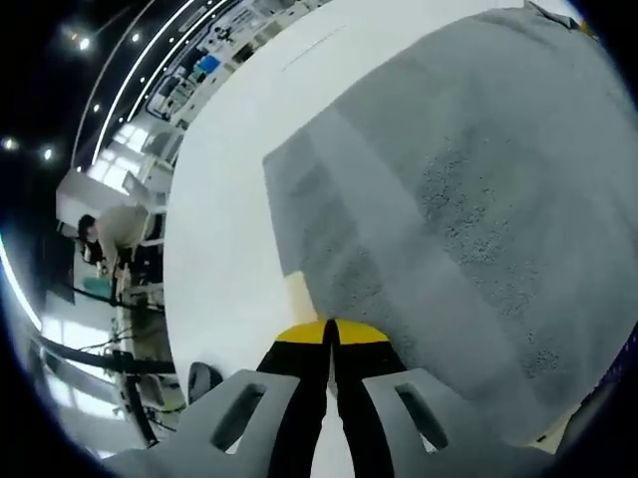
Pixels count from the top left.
(1) Roughly how far is the grey towel at x=449, y=199 from the point at x=230, y=401 in the actual scene? Measure in mm. Number only.
Solution: 144
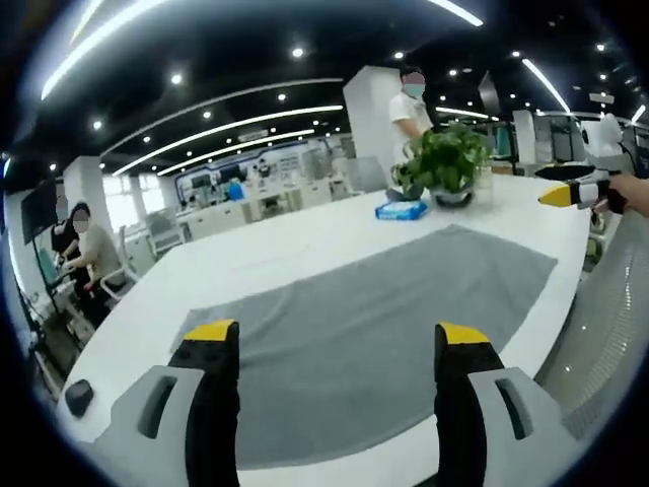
(2) Roughly how far is the white counter at x=294, y=245 from the towel at x=375, y=335 in the actual scene? Measure in mm. Number only.
Solution: 453
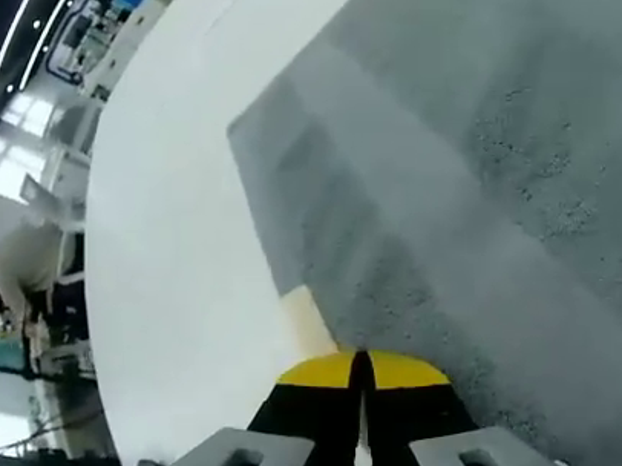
(3) Roughly how far is the white table at x=184, y=213 from the point at x=238, y=250 in the actual scene? Measure in mm. Number only.
Solution: 90
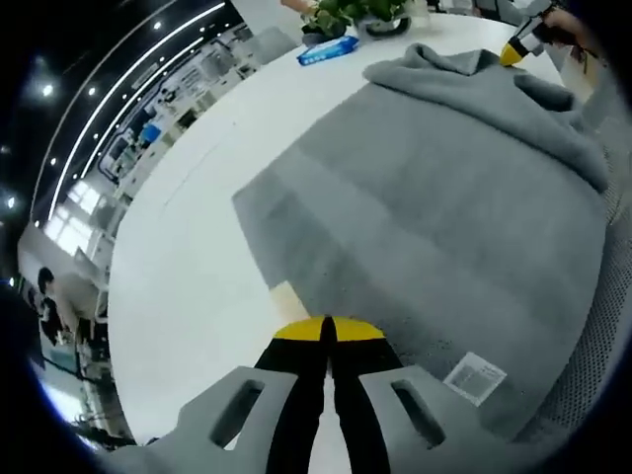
(4) Roughly how far is the point at x=257, y=210 from the white label at x=473, y=378 in the actual scene? Measure in mm. Number only.
Solution: 229
